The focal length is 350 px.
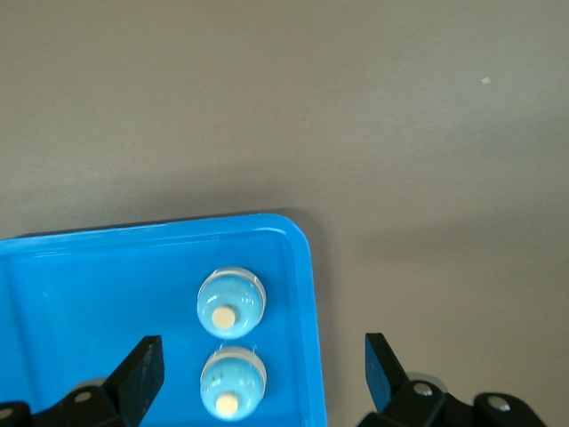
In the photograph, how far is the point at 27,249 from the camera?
1.009ft

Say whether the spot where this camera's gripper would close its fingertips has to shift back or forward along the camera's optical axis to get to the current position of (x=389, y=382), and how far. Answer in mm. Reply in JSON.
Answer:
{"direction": "back", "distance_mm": 50}

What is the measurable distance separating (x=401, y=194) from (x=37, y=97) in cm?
34.8

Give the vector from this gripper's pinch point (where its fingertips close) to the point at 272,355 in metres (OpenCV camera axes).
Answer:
(-0.003, 0.080, 0.177)

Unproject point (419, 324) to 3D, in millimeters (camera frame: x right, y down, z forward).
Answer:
(128, 106, 331)

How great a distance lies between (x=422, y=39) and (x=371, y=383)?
0.914 feet

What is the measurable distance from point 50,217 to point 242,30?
25.5 centimetres

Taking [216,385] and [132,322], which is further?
[132,322]

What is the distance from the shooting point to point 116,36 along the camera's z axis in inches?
11.97

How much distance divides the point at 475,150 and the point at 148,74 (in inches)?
11.83

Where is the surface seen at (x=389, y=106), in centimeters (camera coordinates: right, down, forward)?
(9.1, -9.5, 30.1)

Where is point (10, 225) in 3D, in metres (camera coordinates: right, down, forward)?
(-0.274, 0.011, 0.338)

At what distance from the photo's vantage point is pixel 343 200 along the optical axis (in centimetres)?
31.7

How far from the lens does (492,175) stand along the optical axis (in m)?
0.306

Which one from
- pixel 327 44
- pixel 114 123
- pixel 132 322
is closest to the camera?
pixel 327 44

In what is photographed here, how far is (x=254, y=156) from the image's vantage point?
31.5cm

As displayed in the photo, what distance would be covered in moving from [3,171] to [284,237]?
11.09 inches

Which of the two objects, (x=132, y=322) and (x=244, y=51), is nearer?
(x=244, y=51)

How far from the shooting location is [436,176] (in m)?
0.309

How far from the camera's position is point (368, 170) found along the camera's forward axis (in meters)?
0.311

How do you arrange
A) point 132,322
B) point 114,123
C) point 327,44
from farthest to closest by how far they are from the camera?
1. point 132,322
2. point 114,123
3. point 327,44

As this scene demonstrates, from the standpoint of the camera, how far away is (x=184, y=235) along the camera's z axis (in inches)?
11.60

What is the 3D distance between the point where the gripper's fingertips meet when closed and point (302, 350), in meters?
0.162

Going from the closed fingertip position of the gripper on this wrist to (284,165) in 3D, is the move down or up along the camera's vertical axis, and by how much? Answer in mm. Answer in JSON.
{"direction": "up", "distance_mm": 105}

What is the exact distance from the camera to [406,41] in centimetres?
29.2

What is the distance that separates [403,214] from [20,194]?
14.45 inches
